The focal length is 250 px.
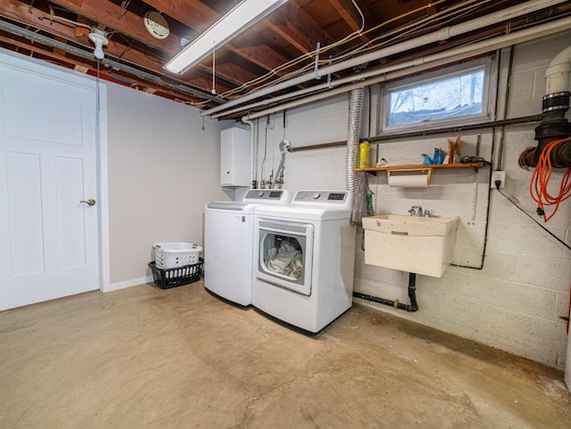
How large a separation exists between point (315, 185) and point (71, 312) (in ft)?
9.50

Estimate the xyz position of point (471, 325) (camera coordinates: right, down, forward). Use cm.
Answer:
(157, 94, 218)

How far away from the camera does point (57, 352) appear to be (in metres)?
1.74

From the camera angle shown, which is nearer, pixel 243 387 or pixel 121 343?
pixel 243 387

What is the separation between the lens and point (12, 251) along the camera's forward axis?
230cm

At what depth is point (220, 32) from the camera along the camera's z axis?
168 cm

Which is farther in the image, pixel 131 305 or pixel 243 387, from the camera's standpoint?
pixel 131 305

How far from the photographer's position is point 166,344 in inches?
75.4

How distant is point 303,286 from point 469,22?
2.19 metres

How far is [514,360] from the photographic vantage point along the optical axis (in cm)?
194

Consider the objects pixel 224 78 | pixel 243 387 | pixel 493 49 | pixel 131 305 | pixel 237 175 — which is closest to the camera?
pixel 243 387

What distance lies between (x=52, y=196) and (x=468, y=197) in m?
4.01

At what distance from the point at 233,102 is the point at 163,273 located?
226 cm

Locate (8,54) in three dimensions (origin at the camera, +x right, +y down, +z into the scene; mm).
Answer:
(-2556, -1469, 2153)

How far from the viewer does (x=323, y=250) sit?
6.84 feet

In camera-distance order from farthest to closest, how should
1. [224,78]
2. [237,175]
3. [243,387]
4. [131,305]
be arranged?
[237,175]
[224,78]
[131,305]
[243,387]

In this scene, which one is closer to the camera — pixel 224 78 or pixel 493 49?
pixel 493 49

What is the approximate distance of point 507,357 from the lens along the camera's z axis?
1968 millimetres

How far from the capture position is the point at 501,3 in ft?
5.66

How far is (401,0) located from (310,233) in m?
1.87

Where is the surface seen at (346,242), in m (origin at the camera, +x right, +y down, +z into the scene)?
(0.59, 0.27, 2.43)

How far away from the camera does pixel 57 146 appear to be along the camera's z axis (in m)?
2.49

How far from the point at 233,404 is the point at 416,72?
2.94 m
